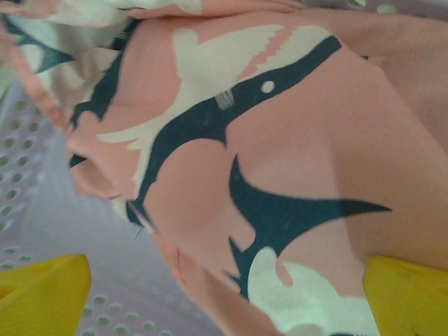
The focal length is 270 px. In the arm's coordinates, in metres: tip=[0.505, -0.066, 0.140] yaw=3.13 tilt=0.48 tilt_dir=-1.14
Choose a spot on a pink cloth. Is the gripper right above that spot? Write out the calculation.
Pink cloth: at (280, 140)
Where the gripper would land: (238, 250)
Gap right in the picture ≈ 0.017 m
Gap up in the picture ≈ 0.044 m
Picture right, in the arm's axes = (cos(yaw), sin(yaw)) = (cos(3.13), sin(3.13)) = (-1.000, 0.012)
Picture up, in the arm's axes = (-sin(yaw), cos(yaw)) = (-0.012, -1.000)
Move = gap right * picture right + gap up * picture up = 0.017 * (-1.000, 0.012) + 0.044 * (-0.012, -1.000) = (-0.018, -0.044) m
Target = tip + move = (0.505, -0.066) + (-0.018, -0.044) = (0.487, -0.110) m
Distance to move = sqrt((-0.018)^2 + (-0.044)^2) = 0.048 m
Lined up (within 0.02 m)? 0.048 >= 0.02, so no
